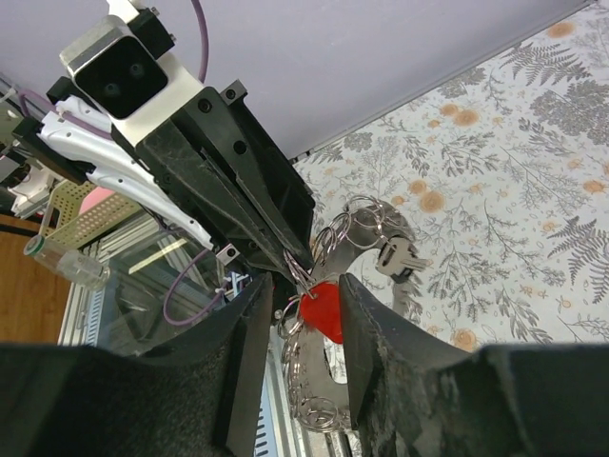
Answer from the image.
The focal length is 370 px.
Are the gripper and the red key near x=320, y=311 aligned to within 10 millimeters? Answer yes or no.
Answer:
No
